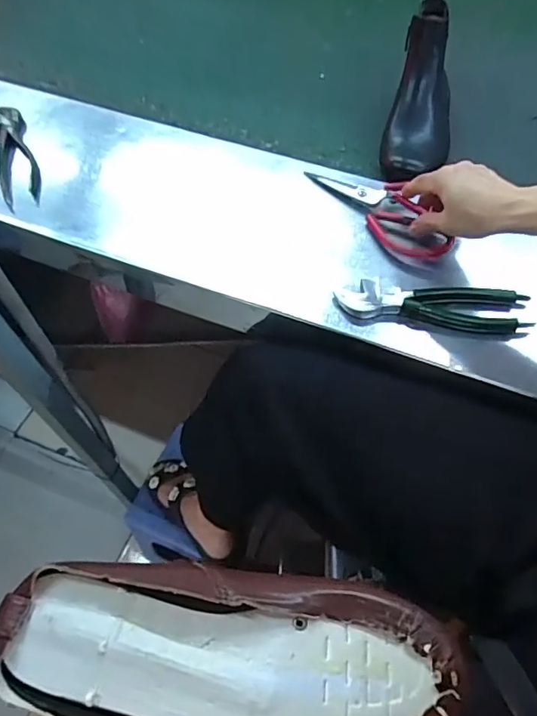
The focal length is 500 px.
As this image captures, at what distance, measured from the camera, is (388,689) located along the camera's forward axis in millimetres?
243

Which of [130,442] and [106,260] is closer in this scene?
[106,260]

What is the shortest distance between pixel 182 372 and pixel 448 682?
1.232 metres

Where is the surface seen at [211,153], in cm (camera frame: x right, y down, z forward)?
(-6.9, -25.6, 63.2)

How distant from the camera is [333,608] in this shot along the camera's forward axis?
257mm

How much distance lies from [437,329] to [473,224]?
10.5 cm

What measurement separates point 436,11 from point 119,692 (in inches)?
29.67

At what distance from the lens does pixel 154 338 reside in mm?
1363

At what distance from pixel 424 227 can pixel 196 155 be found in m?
0.306

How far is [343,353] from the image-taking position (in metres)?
0.492

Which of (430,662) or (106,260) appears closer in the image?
(430,662)

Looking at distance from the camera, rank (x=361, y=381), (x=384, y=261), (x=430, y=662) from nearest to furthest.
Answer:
(x=430, y=662) → (x=361, y=381) → (x=384, y=261)

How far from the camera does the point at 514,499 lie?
430 mm

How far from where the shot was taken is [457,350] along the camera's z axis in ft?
1.555

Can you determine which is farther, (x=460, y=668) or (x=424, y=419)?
(x=424, y=419)

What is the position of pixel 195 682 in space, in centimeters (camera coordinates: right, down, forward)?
(-3.4, 15.4, 24.7)

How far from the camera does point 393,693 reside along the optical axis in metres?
0.243

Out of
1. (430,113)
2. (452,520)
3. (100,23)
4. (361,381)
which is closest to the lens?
(452,520)

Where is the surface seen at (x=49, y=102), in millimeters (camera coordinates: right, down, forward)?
(-294, -346, 697)

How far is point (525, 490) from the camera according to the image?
1.407 feet

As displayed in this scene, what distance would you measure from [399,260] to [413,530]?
0.904 feet

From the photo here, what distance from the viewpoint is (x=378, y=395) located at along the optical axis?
0.481 meters

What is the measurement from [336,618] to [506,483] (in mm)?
255
